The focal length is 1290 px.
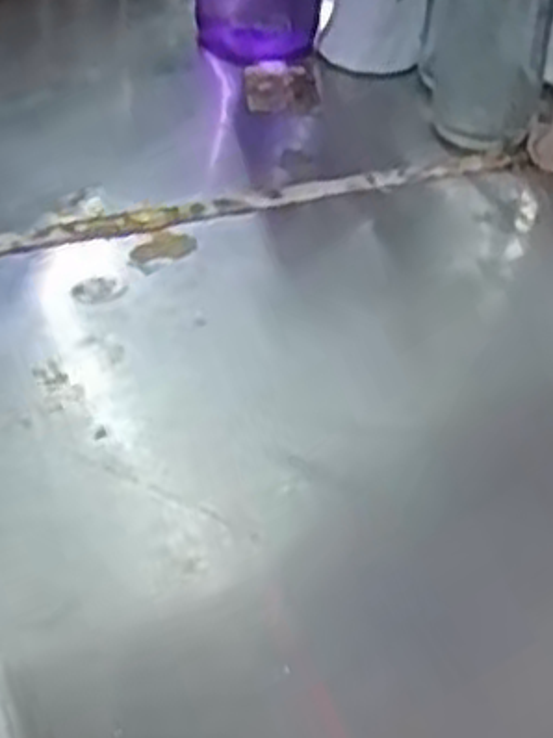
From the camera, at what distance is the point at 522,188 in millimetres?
624

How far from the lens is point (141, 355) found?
0.505m

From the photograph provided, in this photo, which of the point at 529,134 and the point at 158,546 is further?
the point at 529,134

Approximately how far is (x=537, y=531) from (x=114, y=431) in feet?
0.614

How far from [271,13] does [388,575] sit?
0.313 metres

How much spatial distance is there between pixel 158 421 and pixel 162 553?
0.225ft

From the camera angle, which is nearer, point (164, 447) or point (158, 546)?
point (158, 546)

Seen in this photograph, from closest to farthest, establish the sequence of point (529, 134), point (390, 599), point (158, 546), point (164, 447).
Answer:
point (158, 546)
point (164, 447)
point (390, 599)
point (529, 134)

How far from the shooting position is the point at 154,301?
0.531m

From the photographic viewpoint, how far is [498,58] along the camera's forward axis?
0.622 m

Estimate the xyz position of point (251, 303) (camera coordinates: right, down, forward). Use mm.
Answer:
(-11, -28, 546)

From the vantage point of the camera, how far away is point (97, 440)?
462 millimetres

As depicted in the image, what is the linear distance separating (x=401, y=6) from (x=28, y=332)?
0.295 metres

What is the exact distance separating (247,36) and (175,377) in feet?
0.849

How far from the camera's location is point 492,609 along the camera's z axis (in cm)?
53.8

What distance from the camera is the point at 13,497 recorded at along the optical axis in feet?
1.432

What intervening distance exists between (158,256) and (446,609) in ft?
0.628

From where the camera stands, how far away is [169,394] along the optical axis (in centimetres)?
49.1

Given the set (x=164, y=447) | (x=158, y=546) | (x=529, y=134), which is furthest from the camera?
(x=529, y=134)

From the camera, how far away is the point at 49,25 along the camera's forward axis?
74.7 cm

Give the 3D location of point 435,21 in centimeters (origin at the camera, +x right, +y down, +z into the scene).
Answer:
(8.4, -18.5, 67.0)

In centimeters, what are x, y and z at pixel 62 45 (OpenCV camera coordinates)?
(-12.5, -18.9, 74.1)
